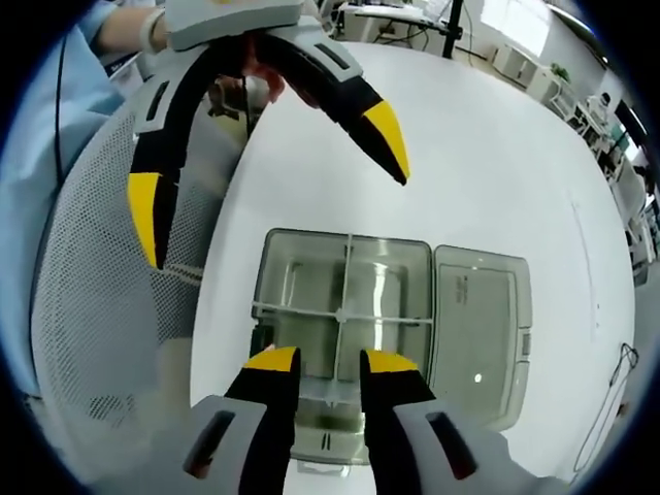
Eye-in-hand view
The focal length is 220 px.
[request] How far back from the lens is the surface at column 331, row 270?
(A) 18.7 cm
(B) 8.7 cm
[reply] (A) 18.7 cm
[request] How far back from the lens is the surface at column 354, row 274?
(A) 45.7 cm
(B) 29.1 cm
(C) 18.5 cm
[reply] (C) 18.5 cm
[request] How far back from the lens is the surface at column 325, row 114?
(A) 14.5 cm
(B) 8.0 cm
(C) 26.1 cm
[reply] (C) 26.1 cm
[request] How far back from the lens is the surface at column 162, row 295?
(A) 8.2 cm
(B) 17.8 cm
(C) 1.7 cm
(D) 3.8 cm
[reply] (B) 17.8 cm
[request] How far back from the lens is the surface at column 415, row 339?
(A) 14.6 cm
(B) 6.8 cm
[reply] (A) 14.6 cm
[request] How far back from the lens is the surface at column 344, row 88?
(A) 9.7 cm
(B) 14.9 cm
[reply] (A) 9.7 cm
